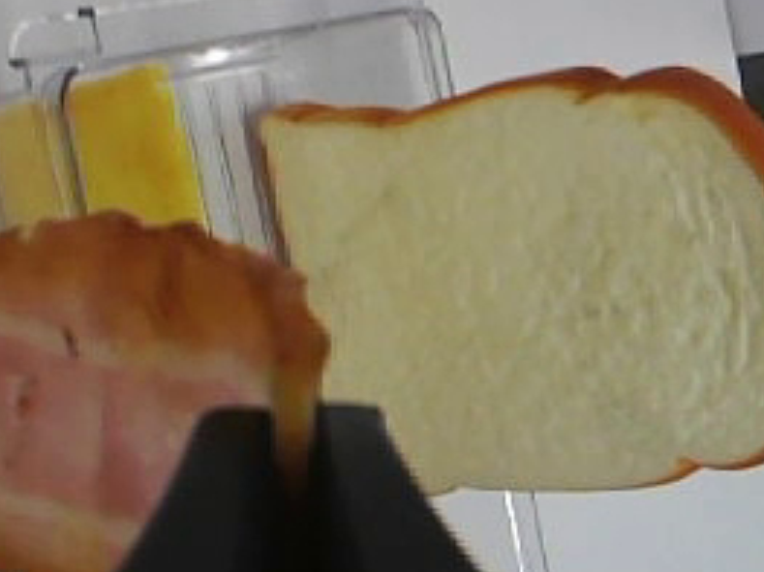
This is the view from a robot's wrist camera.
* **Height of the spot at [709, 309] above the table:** 119mm.
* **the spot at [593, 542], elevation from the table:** 0mm.
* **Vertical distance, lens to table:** 272mm.
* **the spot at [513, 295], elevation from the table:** 73mm.
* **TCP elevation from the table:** 187mm.
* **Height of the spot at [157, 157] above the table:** 76mm.
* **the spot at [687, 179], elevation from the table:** 120mm.
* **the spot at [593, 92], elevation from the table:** 101mm.
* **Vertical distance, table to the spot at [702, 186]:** 122mm.
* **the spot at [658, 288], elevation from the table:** 109mm.
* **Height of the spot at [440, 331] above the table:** 52mm.
